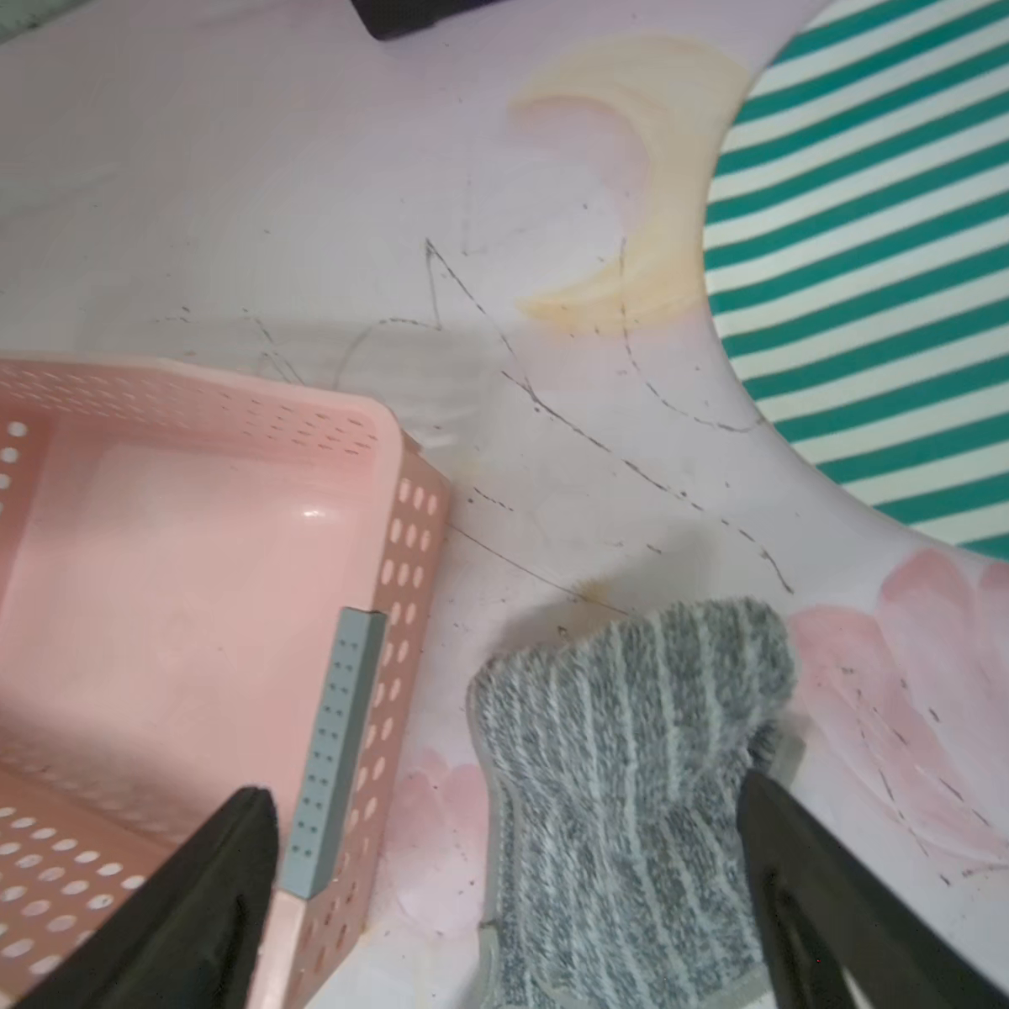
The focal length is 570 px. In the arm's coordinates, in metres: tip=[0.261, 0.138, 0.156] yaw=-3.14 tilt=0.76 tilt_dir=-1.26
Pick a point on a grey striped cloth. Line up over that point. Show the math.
Grey striped cloth: pixel (634, 742)
Going straight down, the gripper lands at: (584, 737)
Offset right in the image: about 0.017 m
Offset up in the image: about -0.001 m
Image right, in the arm's axes = (cos(yaw), sin(yaw)) = (cos(-3.14), sin(-3.14)) = (-1.000, -0.002)
Image up, in the arm's axes = (-sin(yaw), cos(yaw)) = (0.002, -1.000)
Move = offset right * image right + offset up * image up = 0.017 * (-1.000, -0.002) + (-0.001) * (0.002, -1.000) = (-0.017, 0.001) m
New position = tip + move = (0.261, 0.138) + (-0.017, 0.001) = (0.244, 0.139) m
Length of the move = sqrt((-0.017)^2 + 0.001^2) = 0.017 m
Lined up to begin with (within 0.02 m)? 0.017 < 0.02, so yes
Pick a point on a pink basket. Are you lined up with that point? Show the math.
Pink basket: pixel (223, 384)
Going straight down, the gripper lands at: (584, 737)
Offset right in the image: about -0.128 m
Offset up in the image: about 0.115 m
Image right, in the arm's axes = (cos(yaw), sin(yaw)) = (cos(-3.14), sin(-3.14)) = (-1.000, -0.002)
Image up, in the arm's axes = (-sin(yaw), cos(yaw)) = (0.002, -1.000)
Move = offset right * image right + offset up * image up = -0.128 * (-1.000, -0.002) + 0.115 * (0.002, -1.000) = (0.128, -0.115) m
New position = tip + move = (0.261, 0.138) + (0.128, -0.115) = (0.389, 0.023) m
Length of the move = sqrt(0.128^2 + (-0.115)^2) = 0.172 m
Lined up (within 0.02 m)? 0.172 >= 0.02, so no
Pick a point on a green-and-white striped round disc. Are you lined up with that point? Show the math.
Green-and-white striped round disc: pixel (1008, 287)
Going straight down, the gripper lands at: (584, 737)
Offset right in the image: about 0.163 m
Offset up in the image: about 0.155 m
Image right, in the arm's axes = (cos(yaw), sin(yaw)) = (cos(-3.14), sin(-3.14)) = (-1.000, -0.002)
Image up, in the arm's axes = (-sin(yaw), cos(yaw)) = (0.002, -1.000)
Move = offset right * image right + offset up * image up = 0.163 * (-1.000, -0.002) + 0.155 * (0.002, -1.000) = (-0.163, -0.155) m
New position = tip + move = (0.261, 0.138) + (-0.163, -0.155) = (0.098, -0.017) m
Length of the move = sqrt((-0.163)^2 + (-0.155)^2) = 0.225 m
Lined up (within 0.02 m)? 0.225 >= 0.02, so no
